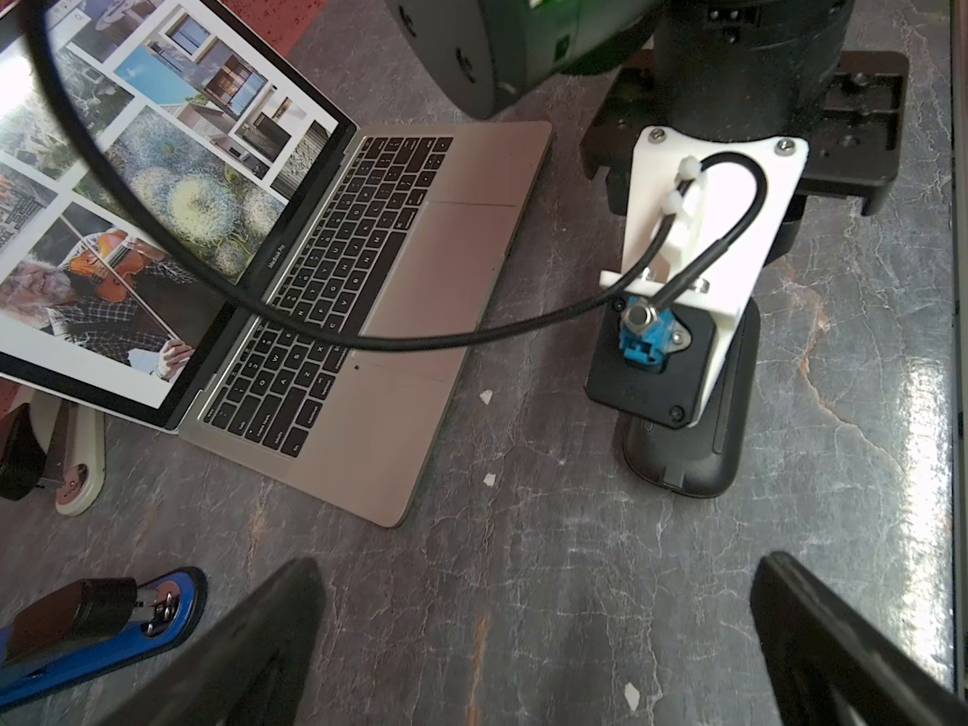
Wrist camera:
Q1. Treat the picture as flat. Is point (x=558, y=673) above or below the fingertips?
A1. Point (x=558, y=673) appears below the fingertips in the picture.

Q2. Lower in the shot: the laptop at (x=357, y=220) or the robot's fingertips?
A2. In the shot, the robot's fingertips appear lower than the laptop at (x=357, y=220).

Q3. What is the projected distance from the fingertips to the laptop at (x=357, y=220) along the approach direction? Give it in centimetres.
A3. About 32.4 centimetres along the axis.

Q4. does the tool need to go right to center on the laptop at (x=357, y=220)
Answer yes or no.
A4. no

